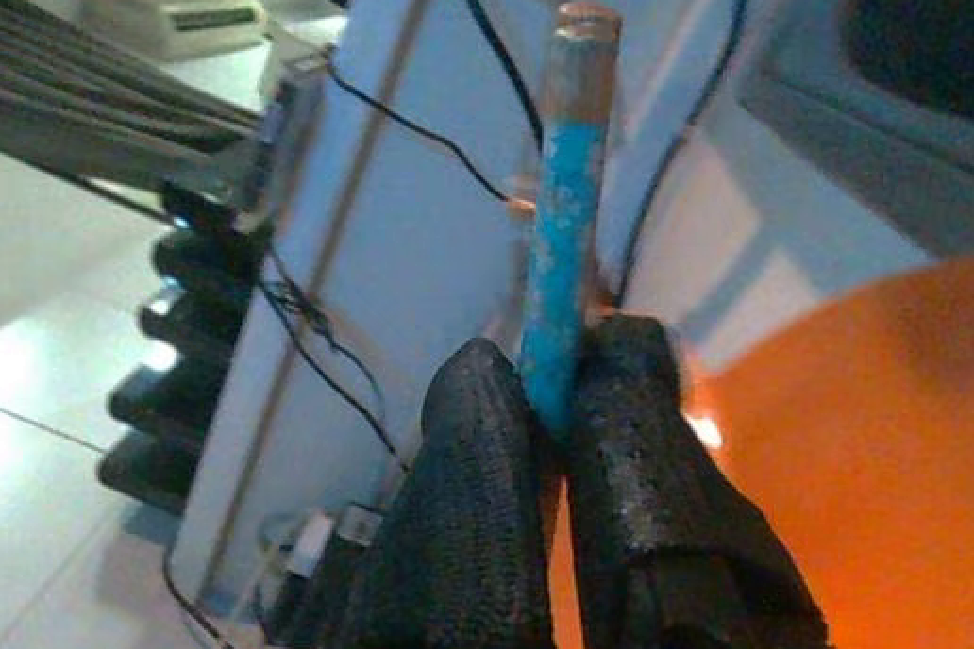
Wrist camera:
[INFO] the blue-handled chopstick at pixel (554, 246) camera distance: 87 mm
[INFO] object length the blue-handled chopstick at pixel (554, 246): 48 mm
